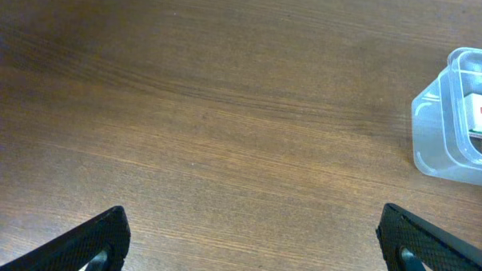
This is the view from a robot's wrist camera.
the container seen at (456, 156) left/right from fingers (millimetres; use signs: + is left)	-203
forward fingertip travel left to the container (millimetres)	151
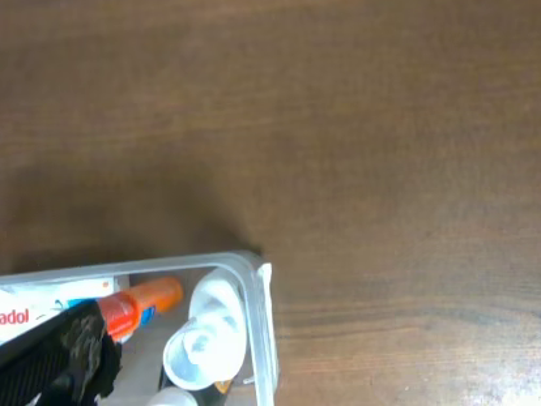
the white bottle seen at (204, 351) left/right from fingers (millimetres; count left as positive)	+51
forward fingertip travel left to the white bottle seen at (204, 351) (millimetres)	80
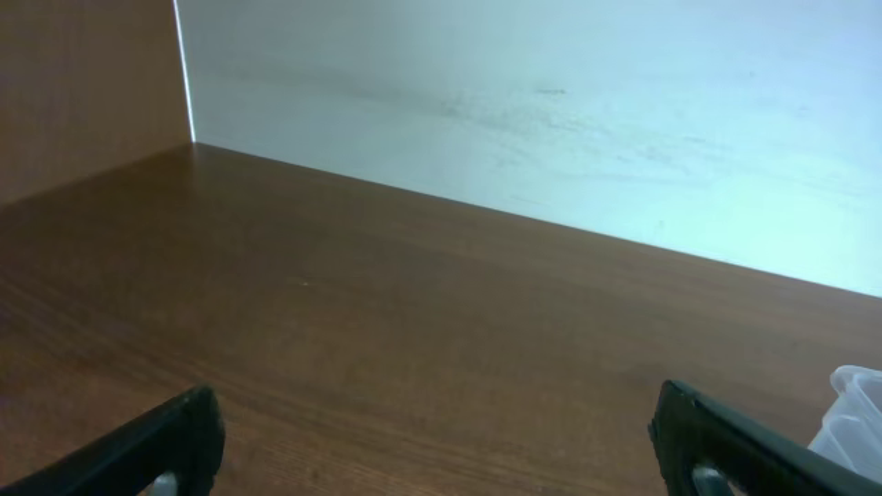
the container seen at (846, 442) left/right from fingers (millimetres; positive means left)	-217
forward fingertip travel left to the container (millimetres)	98
